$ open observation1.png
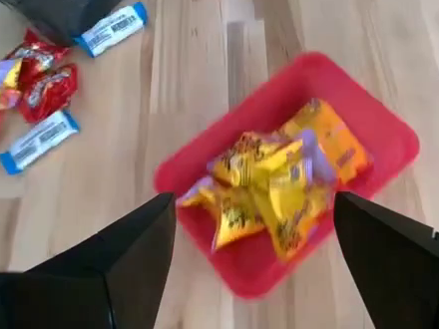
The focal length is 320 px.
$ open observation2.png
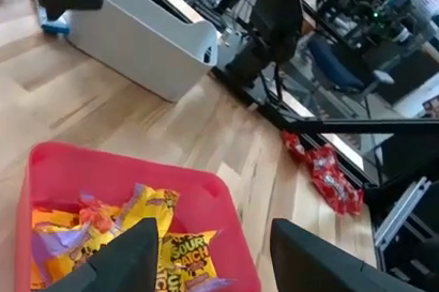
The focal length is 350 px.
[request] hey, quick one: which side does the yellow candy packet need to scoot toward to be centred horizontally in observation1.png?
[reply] Left
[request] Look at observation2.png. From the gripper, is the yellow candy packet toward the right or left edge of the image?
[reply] Left
